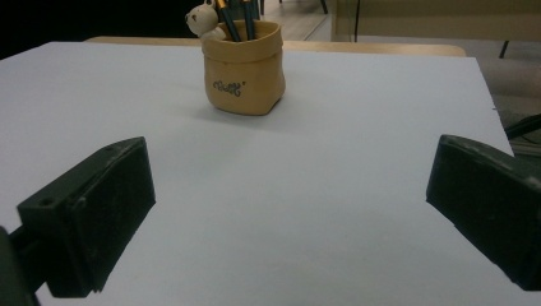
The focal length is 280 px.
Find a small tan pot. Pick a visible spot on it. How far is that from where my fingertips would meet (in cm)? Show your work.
Where the fingertips would meet: at (291, 174), depth ≈ 11.2 cm
Small tan pot: at (245, 80), depth ≈ 26.2 cm
Ahead = object depth − fingertip depth = 26.2 − 11.2 = 15.0 cm
Right of the fingertips ≈ -3.1 cm
Down from the fingertips ≈ -7.7 cm
Total distance = √(ahead² + right² + down²) = √(15.0² + (-3.1)² + (-7.7)²) = 17.1 cm
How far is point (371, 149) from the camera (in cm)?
22.6
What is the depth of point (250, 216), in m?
0.189
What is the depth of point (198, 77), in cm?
38.2
